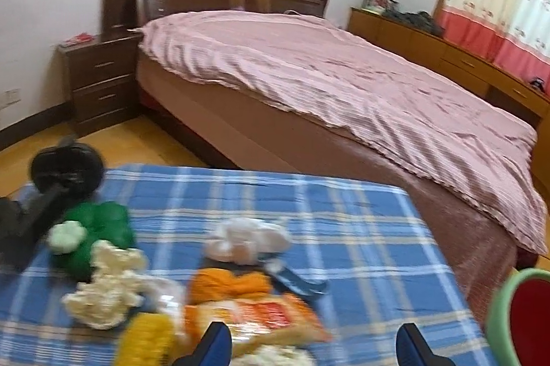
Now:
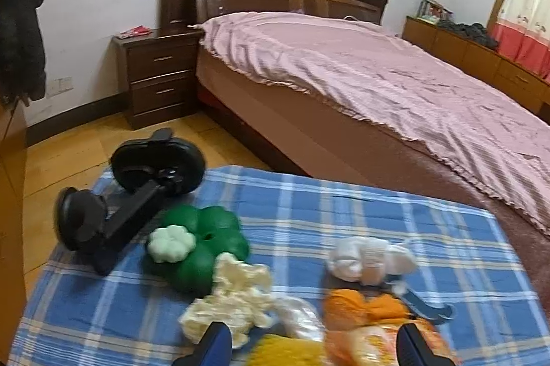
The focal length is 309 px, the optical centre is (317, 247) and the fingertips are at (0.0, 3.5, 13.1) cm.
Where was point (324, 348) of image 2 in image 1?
[179, 322]
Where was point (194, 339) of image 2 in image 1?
[81, 318]
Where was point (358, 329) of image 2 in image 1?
[208, 303]
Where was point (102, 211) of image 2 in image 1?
[15, 214]
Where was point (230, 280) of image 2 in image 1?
[107, 264]
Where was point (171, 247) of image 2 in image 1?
[64, 240]
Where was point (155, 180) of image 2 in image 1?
[59, 183]
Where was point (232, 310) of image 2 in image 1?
[106, 291]
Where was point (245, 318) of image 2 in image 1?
[117, 297]
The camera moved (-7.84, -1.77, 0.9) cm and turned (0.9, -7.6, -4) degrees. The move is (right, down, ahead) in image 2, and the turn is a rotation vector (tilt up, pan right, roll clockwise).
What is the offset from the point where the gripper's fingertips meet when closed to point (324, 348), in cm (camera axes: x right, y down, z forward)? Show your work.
Match in image 1: (179, 322)
Lens distortion: too large to triangulate
Depth by eye ≈ 19.3 cm
Right of the camera ≈ 0.4 cm
Down from the camera ≈ 6.5 cm
From the fingertips = (right, down, depth) - fingertips = (0.4, 6.5, 19.3) - (0.0, 3.5, 13.1) = (0.4, 3.0, 6.2) cm
Would the fingertips close on that exact spot? no
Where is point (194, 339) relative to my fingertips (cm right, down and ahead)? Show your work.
Match in image 1: (81, 318)
Lens distortion: too large to triangulate
Depth by eye ≈ 19.4 cm
Right of the camera ≈ -8.5 cm
Down from the camera ≈ 6.3 cm
From the fingertips = (right, down, depth) - fingertips = (-8.5, 6.3, 19.4) - (0.0, 3.5, 13.1) = (-8.5, 2.8, 6.3) cm
Would the fingertips close on that exact spot? no
